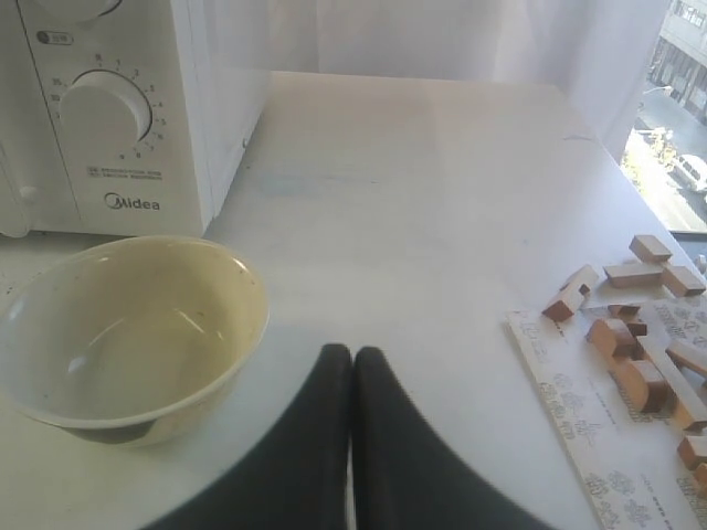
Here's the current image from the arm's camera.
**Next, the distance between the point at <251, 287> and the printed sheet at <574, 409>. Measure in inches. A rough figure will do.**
Just about 8 inches.

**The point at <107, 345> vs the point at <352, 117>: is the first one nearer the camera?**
yes

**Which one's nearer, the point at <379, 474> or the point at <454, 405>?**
The closer one is the point at <379, 474>.

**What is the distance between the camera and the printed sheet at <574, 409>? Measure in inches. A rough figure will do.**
About 12 inches from the camera.

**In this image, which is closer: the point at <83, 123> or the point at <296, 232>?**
It's the point at <83, 123>.

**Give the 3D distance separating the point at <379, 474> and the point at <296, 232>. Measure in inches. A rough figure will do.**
Straight line: 15 inches.

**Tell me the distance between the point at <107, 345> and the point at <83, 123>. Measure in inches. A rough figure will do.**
Close to 5 inches.

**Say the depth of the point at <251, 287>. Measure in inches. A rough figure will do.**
12 inches.

